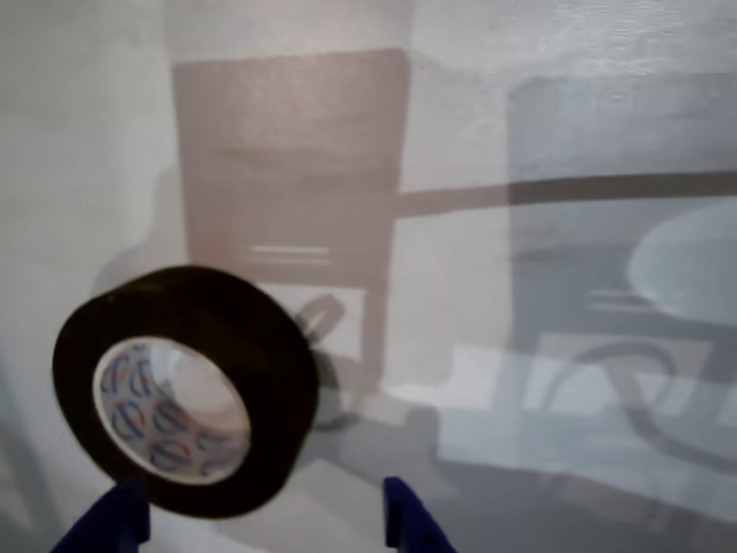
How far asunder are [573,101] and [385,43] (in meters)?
0.038

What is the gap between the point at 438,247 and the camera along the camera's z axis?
0.298 feet

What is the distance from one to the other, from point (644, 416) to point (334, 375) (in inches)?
2.99

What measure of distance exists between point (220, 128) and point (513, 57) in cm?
6.5

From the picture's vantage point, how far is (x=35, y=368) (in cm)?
14.1

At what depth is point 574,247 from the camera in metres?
0.085

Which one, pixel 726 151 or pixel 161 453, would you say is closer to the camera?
pixel 726 151

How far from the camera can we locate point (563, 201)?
82 mm

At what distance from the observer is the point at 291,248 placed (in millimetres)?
100

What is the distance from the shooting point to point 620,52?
2.87 inches

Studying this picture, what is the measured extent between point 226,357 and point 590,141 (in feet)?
0.299

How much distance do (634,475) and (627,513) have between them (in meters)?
0.013

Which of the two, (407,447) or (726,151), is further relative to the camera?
(407,447)

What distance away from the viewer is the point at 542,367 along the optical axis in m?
0.096

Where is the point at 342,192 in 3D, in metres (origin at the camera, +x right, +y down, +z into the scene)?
(-0.006, -0.019, 0.092)

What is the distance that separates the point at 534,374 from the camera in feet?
0.317

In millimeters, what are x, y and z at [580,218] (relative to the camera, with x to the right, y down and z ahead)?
(43, -12, 83)

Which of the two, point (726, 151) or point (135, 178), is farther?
point (135, 178)

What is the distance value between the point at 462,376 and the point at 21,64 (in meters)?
0.141

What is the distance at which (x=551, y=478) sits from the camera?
10.4 centimetres

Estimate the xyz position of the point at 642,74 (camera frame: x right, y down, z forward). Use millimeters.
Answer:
(50, -37, 73)
